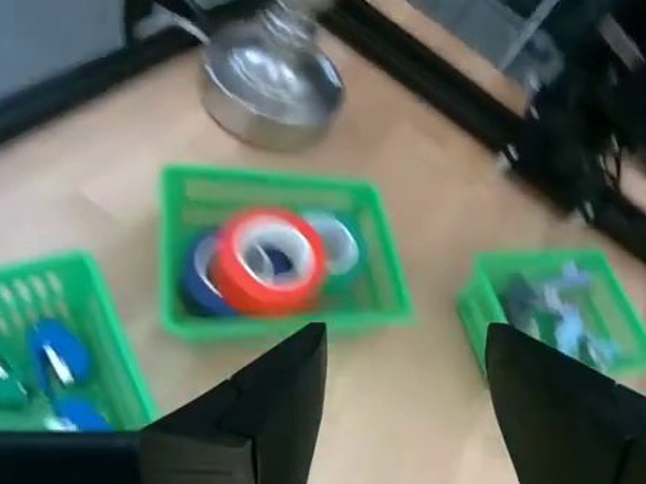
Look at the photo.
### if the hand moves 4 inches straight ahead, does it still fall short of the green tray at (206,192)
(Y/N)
Y

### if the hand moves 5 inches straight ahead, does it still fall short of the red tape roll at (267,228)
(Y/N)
Y

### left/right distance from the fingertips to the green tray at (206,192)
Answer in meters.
Estimate: 0.116 meters left.

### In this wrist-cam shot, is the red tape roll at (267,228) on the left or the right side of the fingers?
Confirmed: left.

